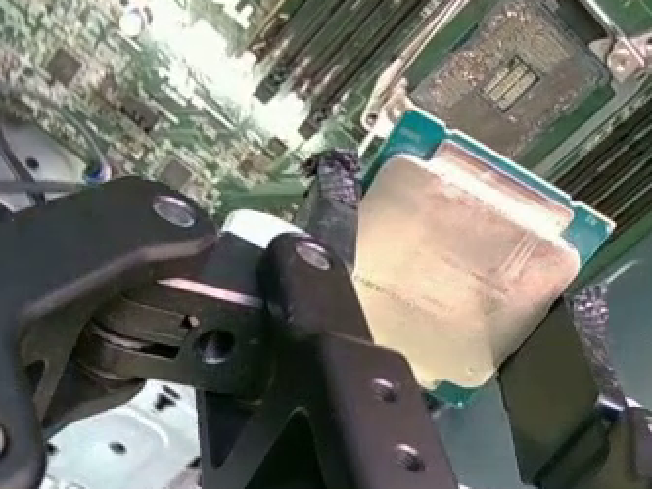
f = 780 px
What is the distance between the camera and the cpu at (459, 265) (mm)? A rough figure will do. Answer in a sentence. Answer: The camera is separated from the cpu at (459, 265) by 142 mm.
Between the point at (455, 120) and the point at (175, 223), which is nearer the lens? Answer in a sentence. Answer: Between the point at (175, 223) and the point at (455, 120), the one that comes first in depth is the point at (175, 223).
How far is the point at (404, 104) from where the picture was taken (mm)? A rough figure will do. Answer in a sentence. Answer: The camera is separated from the point at (404, 104) by 304 mm.
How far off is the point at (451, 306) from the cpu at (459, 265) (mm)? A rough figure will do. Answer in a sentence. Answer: Going straight from the cpu at (459, 265) to the point at (451, 306) covers 9 mm.
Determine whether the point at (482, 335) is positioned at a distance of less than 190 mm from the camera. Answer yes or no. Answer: Yes.
